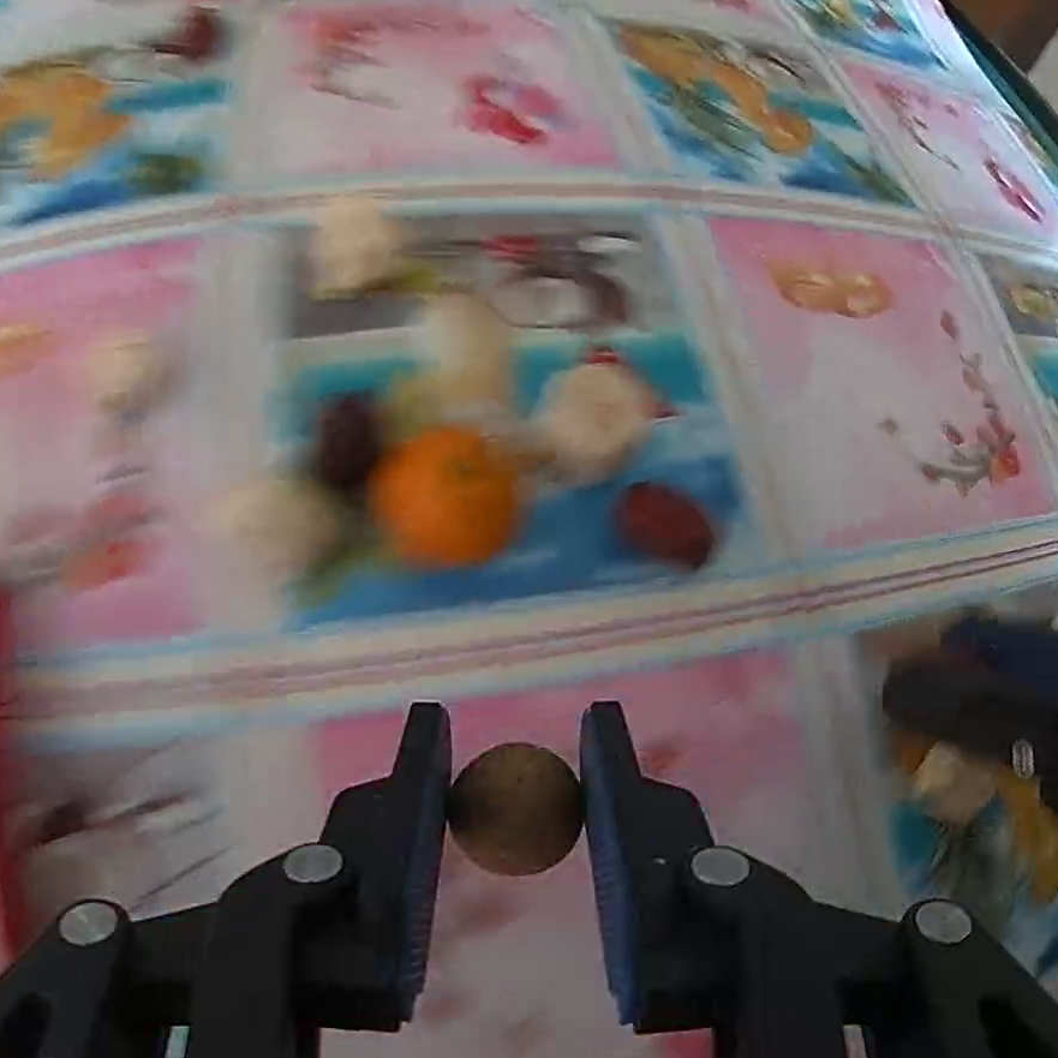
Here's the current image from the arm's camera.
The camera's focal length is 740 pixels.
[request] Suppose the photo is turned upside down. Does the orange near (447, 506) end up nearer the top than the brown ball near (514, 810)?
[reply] no
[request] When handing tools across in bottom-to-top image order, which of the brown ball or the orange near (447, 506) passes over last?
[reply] the orange
